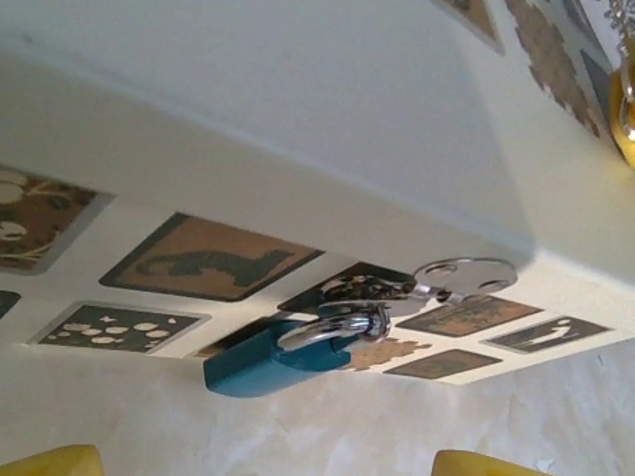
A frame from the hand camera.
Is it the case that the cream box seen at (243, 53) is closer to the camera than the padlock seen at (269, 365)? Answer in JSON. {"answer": true}
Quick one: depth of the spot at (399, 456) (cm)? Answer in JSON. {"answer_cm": 18}
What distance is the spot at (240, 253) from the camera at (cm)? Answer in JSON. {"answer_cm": 9}
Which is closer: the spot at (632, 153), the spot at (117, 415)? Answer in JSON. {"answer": "spot at (117, 415)"}
